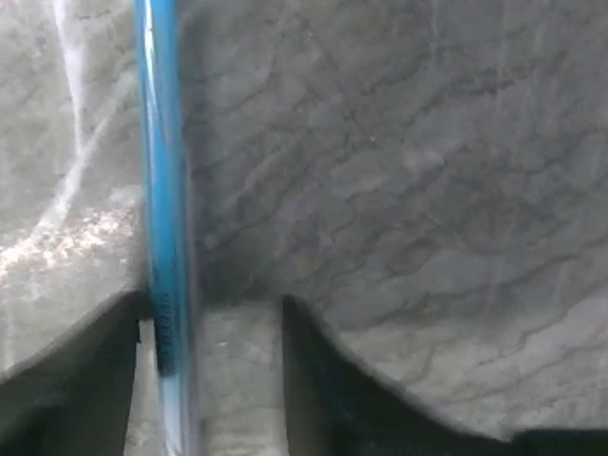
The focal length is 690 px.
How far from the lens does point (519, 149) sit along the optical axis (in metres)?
0.135

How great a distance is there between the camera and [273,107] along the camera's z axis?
130mm

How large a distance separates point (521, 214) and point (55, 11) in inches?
3.84

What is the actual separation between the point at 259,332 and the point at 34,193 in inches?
2.26

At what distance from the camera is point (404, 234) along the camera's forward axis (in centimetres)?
14.3

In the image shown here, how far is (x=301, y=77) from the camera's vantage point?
0.419 feet

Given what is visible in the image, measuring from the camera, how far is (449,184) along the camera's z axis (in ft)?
0.452

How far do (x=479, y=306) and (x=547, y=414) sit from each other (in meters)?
0.035

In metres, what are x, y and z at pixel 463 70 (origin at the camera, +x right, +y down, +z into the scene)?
(0.029, -0.028, 0.128)

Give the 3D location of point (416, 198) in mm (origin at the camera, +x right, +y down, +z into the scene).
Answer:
(22, -6, 139)

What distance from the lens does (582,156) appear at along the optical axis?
13.5 centimetres

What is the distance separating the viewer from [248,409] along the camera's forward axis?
16.4cm

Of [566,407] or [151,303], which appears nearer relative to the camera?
[151,303]

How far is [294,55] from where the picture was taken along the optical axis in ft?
0.413

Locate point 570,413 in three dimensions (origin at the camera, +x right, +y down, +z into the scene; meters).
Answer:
(0.060, 0.042, 0.164)

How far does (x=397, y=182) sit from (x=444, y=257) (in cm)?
2.0

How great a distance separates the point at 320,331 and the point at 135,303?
44 millimetres

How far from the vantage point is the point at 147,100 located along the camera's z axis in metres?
0.122

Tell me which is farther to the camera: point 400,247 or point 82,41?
point 400,247

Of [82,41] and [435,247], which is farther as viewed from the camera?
[435,247]

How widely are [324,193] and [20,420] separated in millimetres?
77
